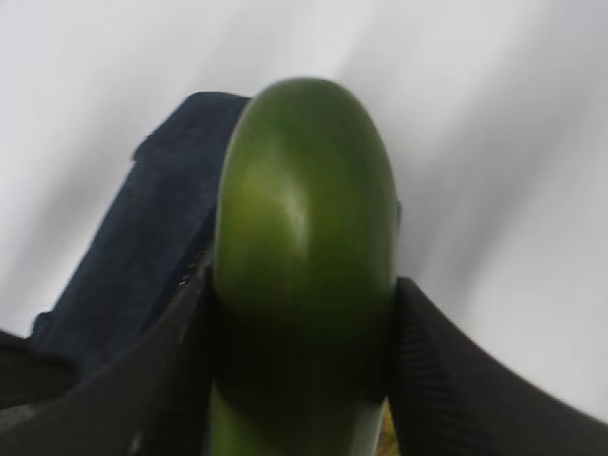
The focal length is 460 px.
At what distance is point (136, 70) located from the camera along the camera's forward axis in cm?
49.1

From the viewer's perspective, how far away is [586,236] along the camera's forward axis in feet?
1.125

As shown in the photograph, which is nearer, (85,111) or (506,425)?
(506,425)

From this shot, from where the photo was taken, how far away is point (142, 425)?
0.062m

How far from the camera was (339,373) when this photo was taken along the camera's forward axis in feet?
0.328

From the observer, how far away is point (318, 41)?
1.422 ft

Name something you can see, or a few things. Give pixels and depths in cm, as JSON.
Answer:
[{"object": "cucumber", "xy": [304, 247], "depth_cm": 9.1}, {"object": "bag", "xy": [143, 228], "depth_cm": 24.0}]

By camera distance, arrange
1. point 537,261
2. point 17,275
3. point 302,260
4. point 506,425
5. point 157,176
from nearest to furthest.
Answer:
point 506,425
point 302,260
point 157,176
point 537,261
point 17,275

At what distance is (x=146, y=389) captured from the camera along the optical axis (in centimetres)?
7.1

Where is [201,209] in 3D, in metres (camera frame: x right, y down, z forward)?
(-0.053, 0.000, 0.236)

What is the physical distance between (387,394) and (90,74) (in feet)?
1.668

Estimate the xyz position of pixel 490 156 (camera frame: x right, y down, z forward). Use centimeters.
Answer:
(14.6, -4.3, 37.2)

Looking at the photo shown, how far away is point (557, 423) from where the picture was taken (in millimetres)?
62

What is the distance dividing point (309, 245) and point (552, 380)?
0.321m

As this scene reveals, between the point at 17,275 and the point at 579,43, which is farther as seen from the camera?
the point at 17,275

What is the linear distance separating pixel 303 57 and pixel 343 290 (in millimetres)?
376

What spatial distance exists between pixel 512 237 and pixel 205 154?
0.245m

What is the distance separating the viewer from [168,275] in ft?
0.776
